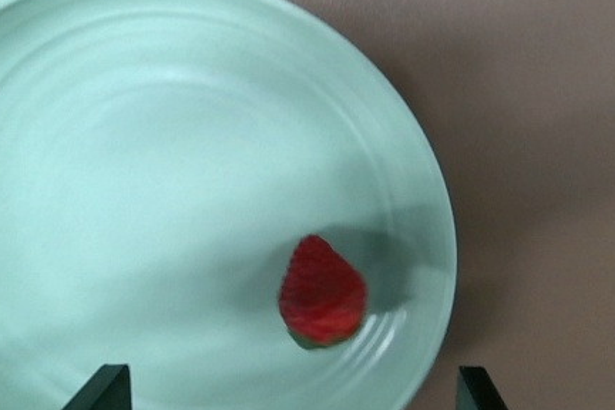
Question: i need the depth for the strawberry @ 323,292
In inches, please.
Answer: 7.3

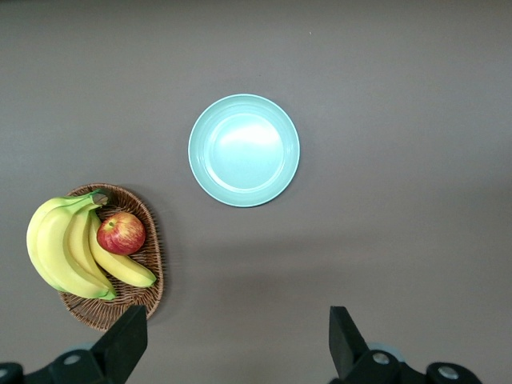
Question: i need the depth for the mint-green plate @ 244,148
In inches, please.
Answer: 22.2

